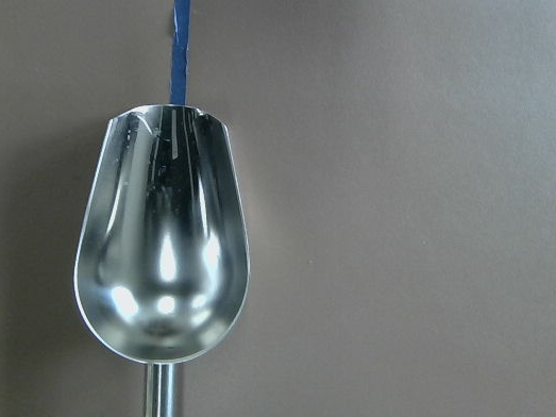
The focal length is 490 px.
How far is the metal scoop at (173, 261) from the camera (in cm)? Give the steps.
Real size ≈ 9.8 cm
Edges: (76, 261), (248, 261)
Size in pixels = 248 − 76 = 172 px
Distance from the camera = focal length × real size ÷ size in pixels = 490 × 9.8 ÷ 172 = 27.9 cm
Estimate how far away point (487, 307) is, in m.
0.312
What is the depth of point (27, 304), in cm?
31.4
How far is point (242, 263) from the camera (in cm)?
28.7
